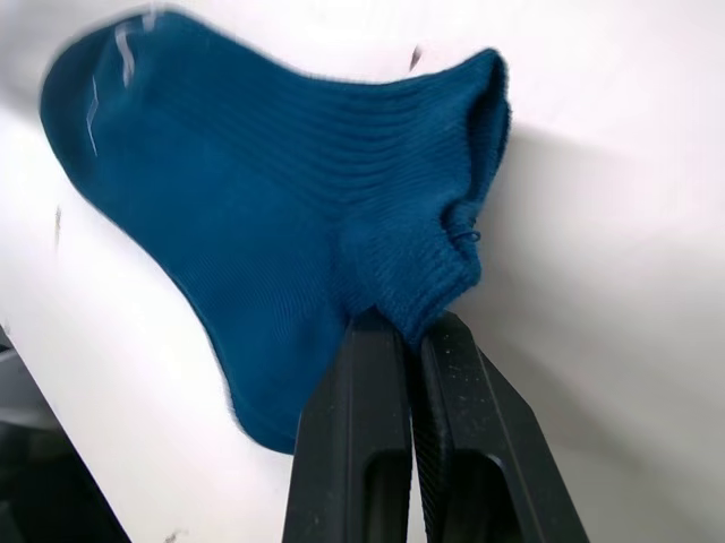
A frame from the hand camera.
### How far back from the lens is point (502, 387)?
6.6 cm

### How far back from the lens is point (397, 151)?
10.9 cm

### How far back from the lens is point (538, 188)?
10.8 cm

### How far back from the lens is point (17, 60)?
23.1 cm

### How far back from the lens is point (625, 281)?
9.8 cm

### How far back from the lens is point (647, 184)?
10.2 cm

